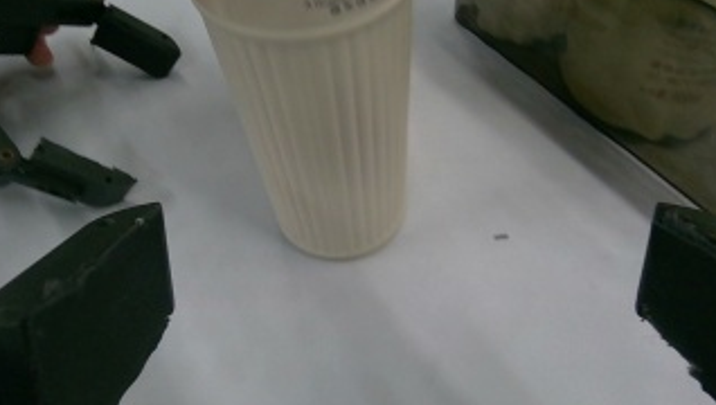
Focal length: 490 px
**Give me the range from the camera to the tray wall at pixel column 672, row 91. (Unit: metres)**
around 0.184 metres

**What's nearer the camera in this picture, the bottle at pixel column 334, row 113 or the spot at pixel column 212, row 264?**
the bottle at pixel column 334, row 113

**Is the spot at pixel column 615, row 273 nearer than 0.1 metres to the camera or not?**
no

